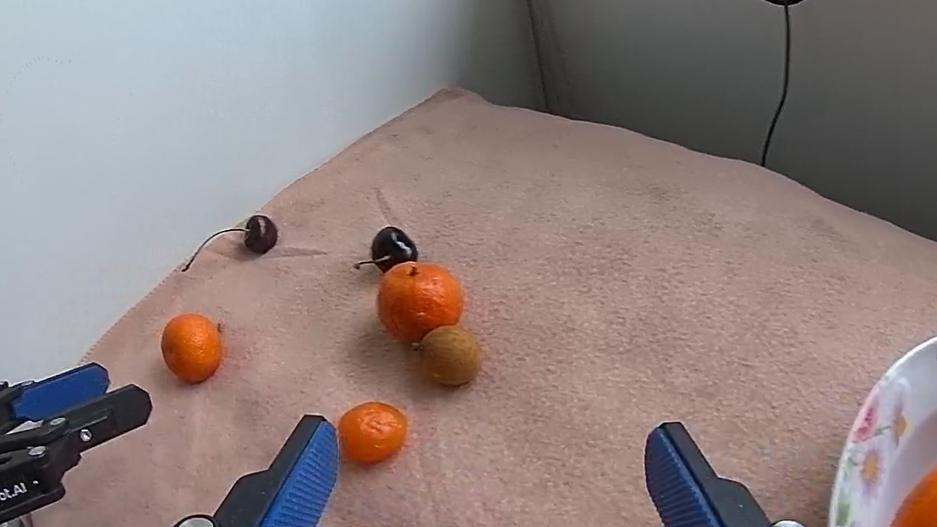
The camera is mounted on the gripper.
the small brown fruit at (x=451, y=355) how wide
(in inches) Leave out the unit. 1.0
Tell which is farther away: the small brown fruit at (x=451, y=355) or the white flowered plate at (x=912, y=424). small brown fruit
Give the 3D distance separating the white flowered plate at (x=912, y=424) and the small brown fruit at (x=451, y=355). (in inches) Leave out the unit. 7.5
